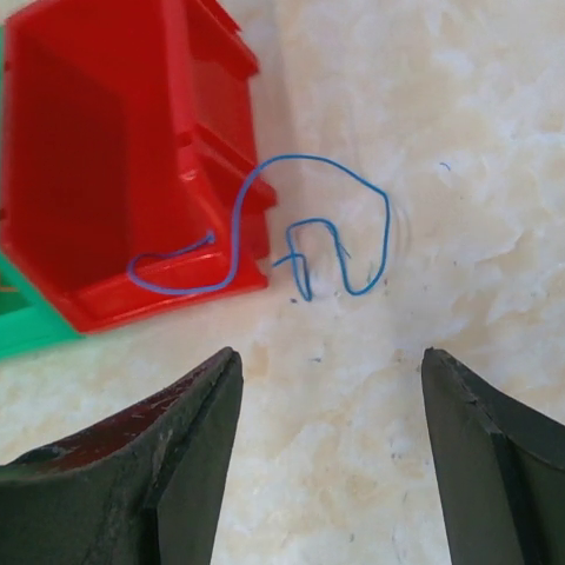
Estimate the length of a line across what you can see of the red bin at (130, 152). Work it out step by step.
True size ≈ 13.0 cm
Edges: (0, 166), (253, 166)
Size in pixels = 253 − 0 = 253 px
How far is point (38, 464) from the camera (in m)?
0.067
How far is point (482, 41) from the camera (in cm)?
25.8
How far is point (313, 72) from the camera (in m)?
0.295
